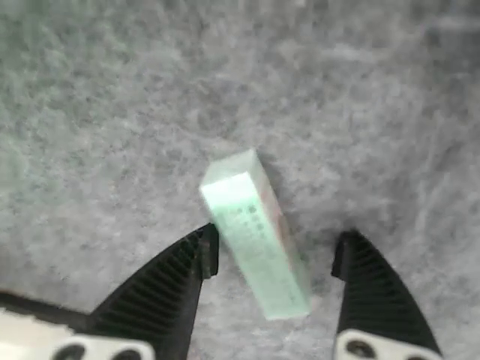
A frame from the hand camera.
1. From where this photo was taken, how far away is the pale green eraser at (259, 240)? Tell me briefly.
107 millimeters or so.
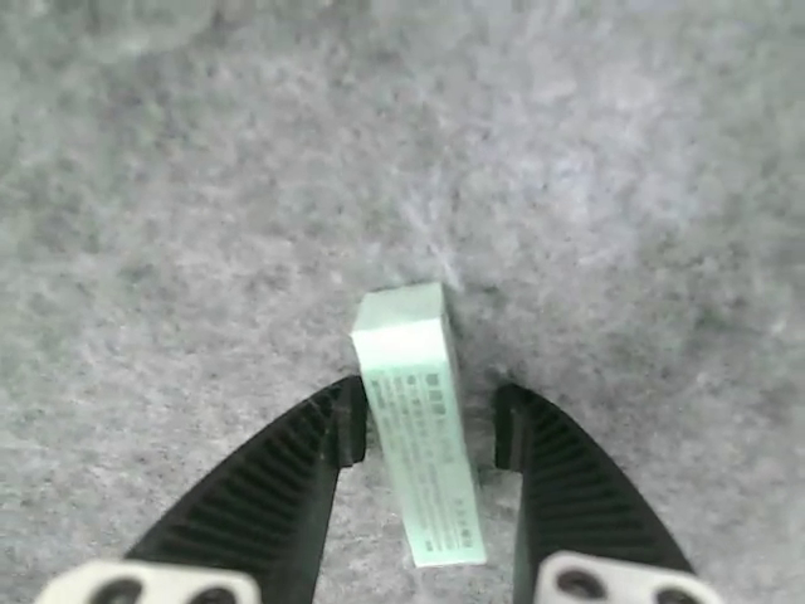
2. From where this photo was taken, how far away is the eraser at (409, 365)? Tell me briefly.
119 millimeters or so.
